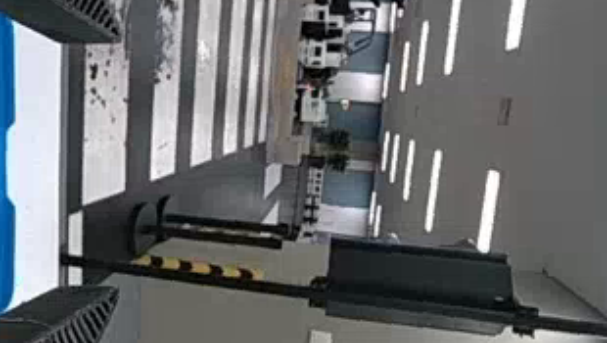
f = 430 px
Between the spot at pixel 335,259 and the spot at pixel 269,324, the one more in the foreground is the spot at pixel 335,259.
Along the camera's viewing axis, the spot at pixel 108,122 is 2.1 meters out.
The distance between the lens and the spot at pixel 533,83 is 3.7 meters.
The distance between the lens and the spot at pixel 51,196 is 0.6 meters.
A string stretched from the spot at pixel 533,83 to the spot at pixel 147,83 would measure 3.1 meters.
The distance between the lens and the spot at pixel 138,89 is 2.4 meters.
